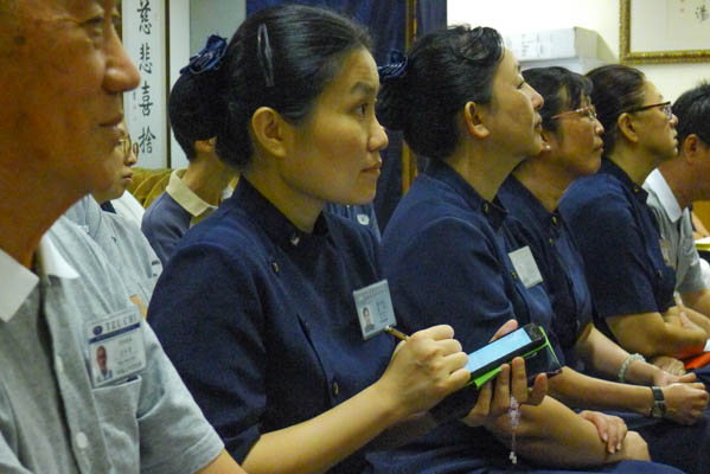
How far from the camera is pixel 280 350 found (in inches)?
52.8

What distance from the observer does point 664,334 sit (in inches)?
101

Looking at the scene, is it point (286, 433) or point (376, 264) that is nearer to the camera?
point (286, 433)

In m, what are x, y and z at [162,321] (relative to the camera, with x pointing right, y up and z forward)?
(-0.29, -0.13, 1.29)

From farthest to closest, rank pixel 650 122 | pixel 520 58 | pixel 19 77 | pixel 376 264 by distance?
pixel 520 58 > pixel 650 122 > pixel 376 264 > pixel 19 77

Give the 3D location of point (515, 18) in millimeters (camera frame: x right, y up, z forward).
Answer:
(1204, 1645, 6491)

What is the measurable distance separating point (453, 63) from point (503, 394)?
85 cm

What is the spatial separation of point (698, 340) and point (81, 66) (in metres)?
2.31

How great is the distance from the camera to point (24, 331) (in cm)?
90

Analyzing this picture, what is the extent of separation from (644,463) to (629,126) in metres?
1.30

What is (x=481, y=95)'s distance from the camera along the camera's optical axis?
79.8 inches

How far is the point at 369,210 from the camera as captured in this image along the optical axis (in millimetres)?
3098

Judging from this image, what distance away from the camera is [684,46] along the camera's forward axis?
19.0ft

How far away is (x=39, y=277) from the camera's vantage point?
3.03 feet

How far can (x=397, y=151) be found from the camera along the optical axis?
444 cm

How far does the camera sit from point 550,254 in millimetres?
2332

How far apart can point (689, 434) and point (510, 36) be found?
4480 millimetres

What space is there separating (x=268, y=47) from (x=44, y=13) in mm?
632

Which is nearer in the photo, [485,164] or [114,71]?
[114,71]

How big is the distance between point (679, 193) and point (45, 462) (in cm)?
276

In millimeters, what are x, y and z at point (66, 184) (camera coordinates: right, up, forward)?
(-293, 54, 880)

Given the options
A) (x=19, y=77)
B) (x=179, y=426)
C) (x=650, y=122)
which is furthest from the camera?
(x=650, y=122)

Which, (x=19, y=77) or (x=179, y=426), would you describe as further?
(x=179, y=426)
